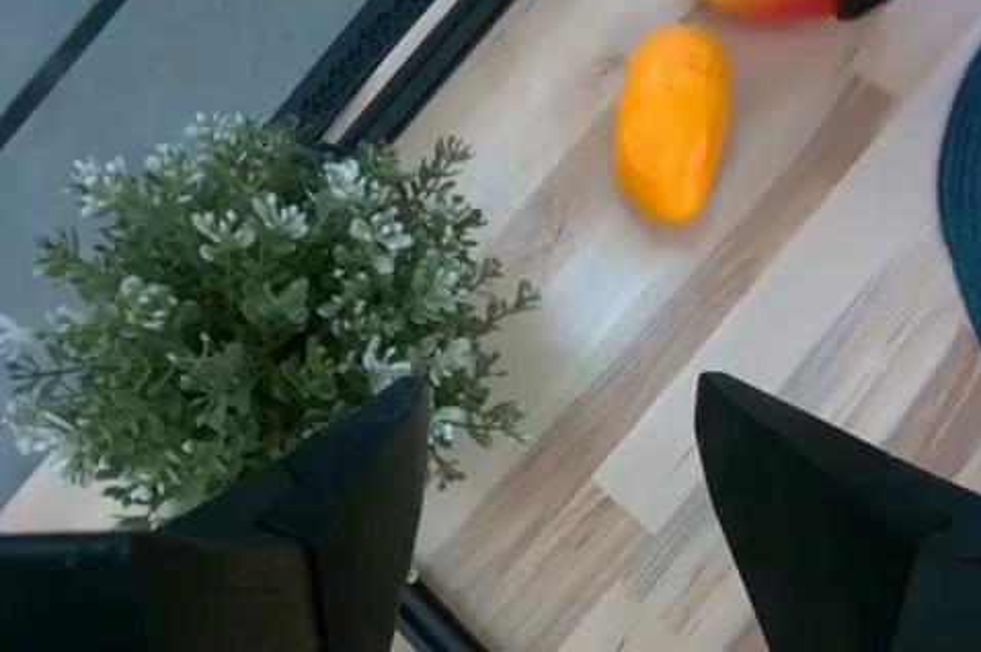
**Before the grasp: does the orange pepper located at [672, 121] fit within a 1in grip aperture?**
No

